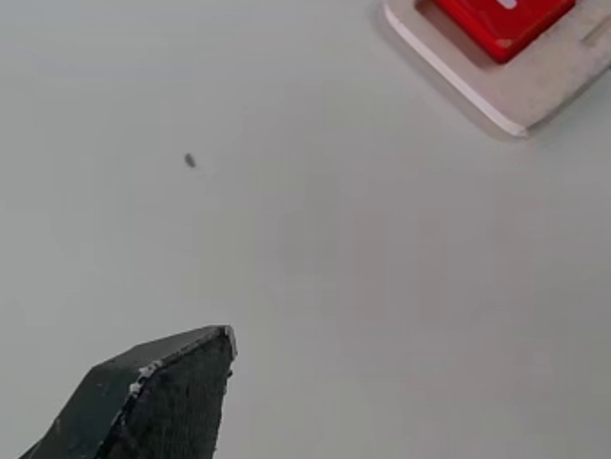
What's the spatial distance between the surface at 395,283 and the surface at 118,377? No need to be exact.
The actual distance between the surface at 395,283 and the surface at 118,377 is close to 10 centimeters.
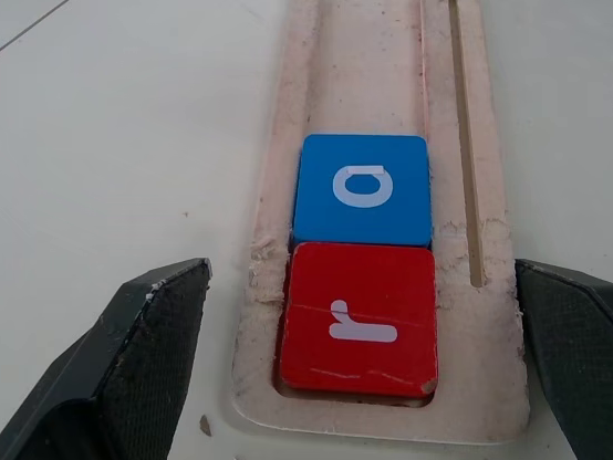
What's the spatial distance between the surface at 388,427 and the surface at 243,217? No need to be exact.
The actual distance between the surface at 388,427 and the surface at 243,217 is close to 7 centimeters.
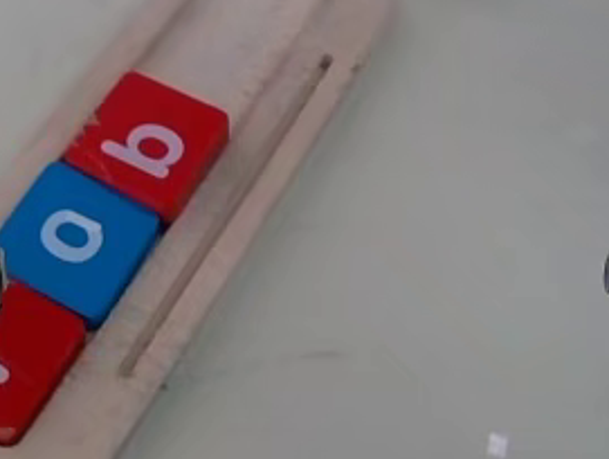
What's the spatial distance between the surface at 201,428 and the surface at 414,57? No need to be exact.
The actual distance between the surface at 201,428 and the surface at 414,57 is close to 12 centimeters.
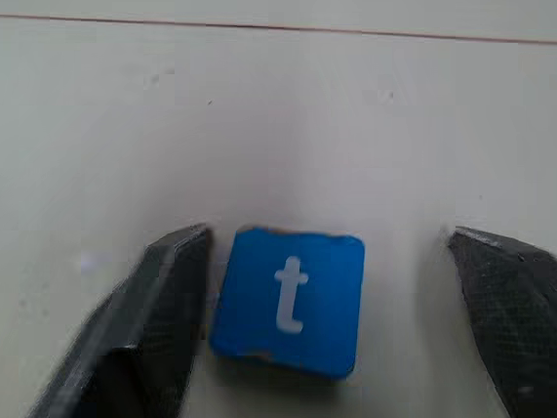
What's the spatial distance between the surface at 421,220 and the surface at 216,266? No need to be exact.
The actual distance between the surface at 421,220 and the surface at 216,266 is close to 6 centimeters.
